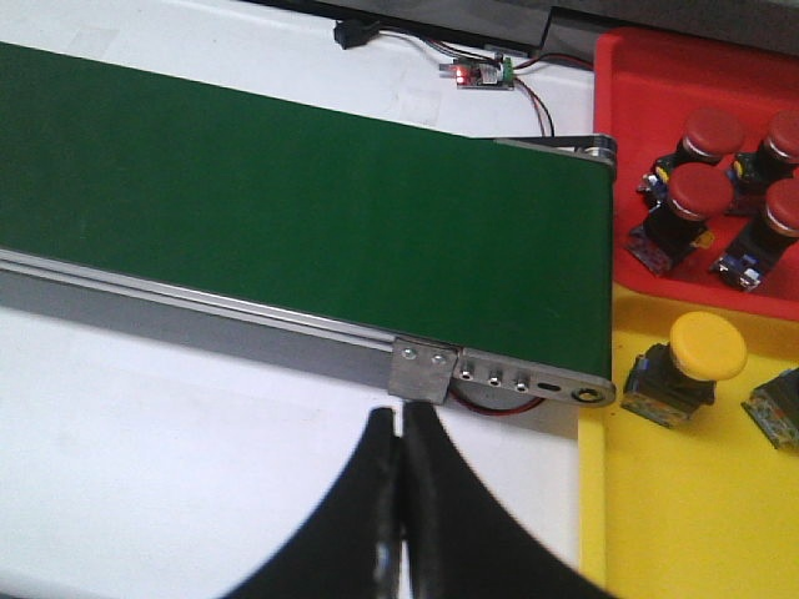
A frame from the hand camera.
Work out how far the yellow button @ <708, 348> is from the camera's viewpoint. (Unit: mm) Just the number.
309
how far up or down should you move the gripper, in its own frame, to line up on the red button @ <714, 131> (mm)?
24 up
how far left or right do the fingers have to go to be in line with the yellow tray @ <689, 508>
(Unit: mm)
157 to the right
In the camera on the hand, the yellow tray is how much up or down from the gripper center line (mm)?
164 down
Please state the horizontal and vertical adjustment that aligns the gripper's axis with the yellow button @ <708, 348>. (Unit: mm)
151 to the right, 67 down
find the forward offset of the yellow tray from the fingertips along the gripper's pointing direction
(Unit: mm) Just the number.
179
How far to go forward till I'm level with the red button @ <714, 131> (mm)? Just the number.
305
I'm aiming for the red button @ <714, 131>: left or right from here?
right
